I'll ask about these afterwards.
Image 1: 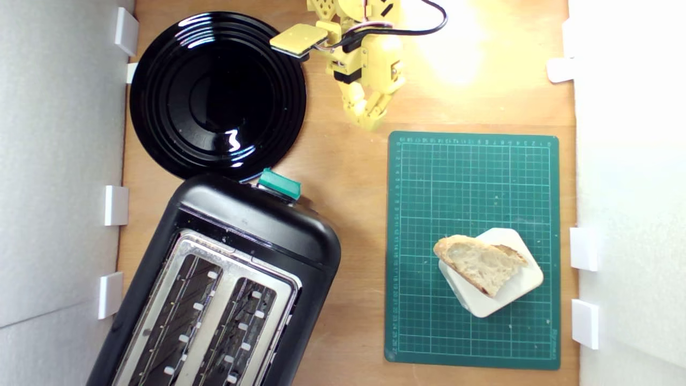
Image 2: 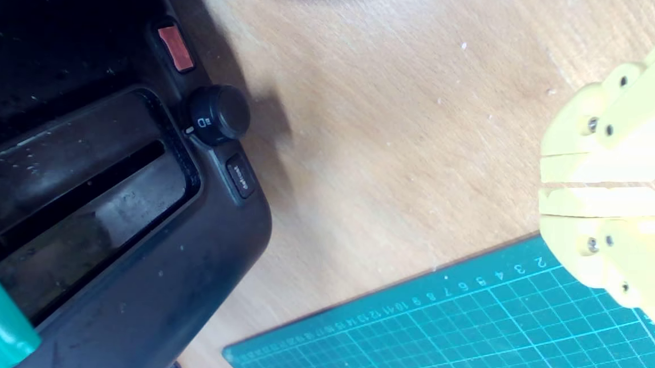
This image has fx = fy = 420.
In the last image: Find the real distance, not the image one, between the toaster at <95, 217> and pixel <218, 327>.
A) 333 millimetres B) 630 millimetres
A
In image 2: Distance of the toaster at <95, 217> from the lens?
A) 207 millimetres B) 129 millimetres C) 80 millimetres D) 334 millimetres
A
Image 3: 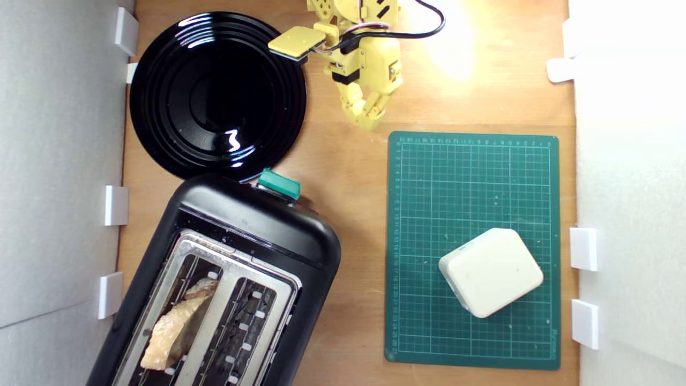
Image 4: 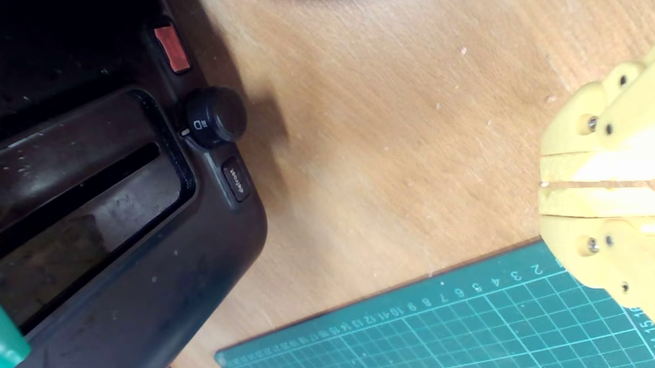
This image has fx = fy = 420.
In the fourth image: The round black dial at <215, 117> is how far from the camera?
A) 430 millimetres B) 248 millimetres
B
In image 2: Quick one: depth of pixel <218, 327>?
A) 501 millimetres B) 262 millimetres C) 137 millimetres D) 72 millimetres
A
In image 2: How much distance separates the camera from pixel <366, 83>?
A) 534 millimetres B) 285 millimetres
B
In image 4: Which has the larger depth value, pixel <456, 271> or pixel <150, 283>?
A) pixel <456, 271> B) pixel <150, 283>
A
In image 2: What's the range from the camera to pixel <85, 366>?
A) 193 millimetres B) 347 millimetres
A
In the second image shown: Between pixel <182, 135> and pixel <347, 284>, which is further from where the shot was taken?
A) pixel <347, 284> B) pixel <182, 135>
A
